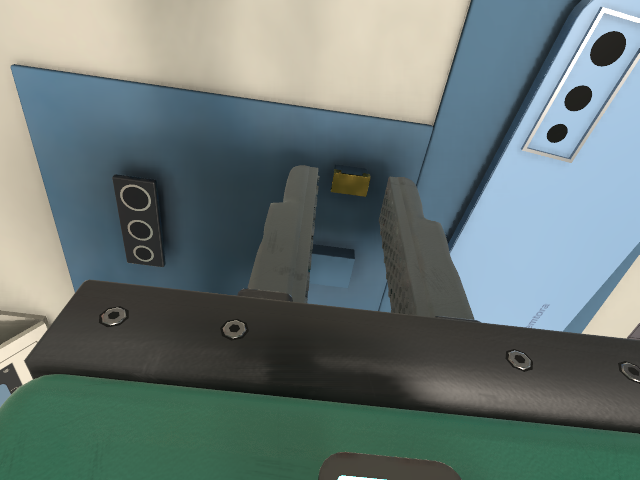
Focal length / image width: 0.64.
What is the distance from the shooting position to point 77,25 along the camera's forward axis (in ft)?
0.505

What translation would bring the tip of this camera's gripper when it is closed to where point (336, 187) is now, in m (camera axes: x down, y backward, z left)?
(-0.004, -0.009, 0.005)

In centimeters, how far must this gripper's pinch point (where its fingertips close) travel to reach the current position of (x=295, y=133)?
3.5

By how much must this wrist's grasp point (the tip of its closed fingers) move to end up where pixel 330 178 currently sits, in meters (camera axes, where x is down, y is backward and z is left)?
(-0.009, -0.020, 0.007)

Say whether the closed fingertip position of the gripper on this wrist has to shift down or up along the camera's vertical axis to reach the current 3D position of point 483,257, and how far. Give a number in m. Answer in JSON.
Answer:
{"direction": "down", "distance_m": 0.026}

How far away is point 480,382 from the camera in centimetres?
6.9

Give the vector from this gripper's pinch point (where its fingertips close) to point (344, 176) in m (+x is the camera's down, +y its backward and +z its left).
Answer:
(-0.008, -0.006, 0.002)

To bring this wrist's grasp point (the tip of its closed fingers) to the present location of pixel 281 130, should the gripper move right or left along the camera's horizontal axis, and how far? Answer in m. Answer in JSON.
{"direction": "left", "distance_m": 0.027}

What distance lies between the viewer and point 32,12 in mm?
152

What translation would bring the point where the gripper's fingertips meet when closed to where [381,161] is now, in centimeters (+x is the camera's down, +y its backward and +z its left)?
(-1.5, -1.4, -1.4)

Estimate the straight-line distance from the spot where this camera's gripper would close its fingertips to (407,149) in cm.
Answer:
3.3

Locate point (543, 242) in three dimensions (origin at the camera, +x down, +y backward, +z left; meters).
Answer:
(0.001, -0.187, -0.100)

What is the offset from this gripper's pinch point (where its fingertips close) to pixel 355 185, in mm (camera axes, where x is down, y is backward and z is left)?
(-4, -8, -3)

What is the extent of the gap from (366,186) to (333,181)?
0.045 feet

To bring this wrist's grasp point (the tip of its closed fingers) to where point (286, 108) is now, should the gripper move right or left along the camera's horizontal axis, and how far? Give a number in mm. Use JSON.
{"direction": "left", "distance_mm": 25}

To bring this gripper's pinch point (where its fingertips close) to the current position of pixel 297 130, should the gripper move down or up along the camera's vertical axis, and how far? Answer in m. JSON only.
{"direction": "up", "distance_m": 0.027}

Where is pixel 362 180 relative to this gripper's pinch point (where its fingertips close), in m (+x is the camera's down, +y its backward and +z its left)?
(-0.006, -0.007, -0.006)

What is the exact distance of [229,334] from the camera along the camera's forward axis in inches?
2.80
